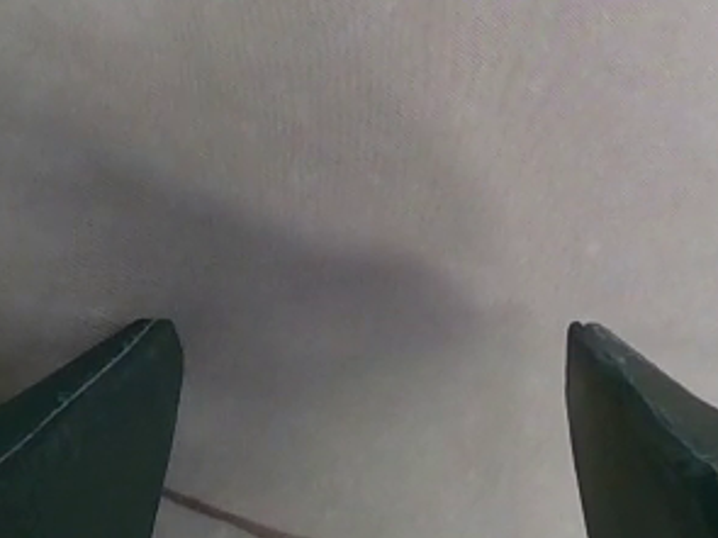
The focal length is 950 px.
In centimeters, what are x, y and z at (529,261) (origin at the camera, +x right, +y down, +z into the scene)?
(3.2, -0.2, 17.9)

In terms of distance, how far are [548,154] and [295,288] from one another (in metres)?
0.054

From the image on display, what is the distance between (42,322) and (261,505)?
4.8 centimetres

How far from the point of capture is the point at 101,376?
0.120 metres

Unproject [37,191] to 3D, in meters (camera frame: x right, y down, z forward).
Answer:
(-0.047, -0.012, 0.142)

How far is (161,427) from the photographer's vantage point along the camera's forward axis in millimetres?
144

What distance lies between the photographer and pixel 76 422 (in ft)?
0.355

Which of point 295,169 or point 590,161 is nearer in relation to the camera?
point 295,169

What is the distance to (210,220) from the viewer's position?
0.151m

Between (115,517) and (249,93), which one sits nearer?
(115,517)

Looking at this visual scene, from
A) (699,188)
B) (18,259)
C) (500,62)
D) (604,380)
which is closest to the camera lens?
(604,380)

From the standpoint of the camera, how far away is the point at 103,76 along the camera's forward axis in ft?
0.454

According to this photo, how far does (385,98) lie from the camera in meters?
0.158

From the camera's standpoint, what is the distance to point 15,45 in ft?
0.439

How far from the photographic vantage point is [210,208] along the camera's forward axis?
0.494 ft

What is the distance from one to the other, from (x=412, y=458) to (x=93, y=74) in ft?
0.289

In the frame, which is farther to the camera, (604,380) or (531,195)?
(531,195)

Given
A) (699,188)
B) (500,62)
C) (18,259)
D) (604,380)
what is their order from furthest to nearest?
(699,188)
(500,62)
(18,259)
(604,380)

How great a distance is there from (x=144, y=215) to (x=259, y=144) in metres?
0.021

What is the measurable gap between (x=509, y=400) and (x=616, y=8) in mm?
77

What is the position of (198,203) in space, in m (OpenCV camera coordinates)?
(-0.025, -0.010, 0.150)

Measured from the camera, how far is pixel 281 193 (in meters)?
0.153

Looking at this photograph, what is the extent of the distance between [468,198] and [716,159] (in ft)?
0.183
